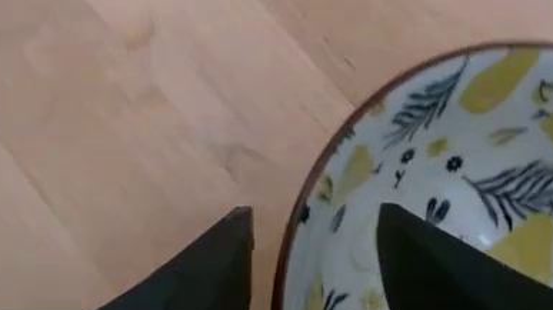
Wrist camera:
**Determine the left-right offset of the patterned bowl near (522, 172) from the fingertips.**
0.061 m to the right

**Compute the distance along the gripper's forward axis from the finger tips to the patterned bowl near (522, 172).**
0.022 m

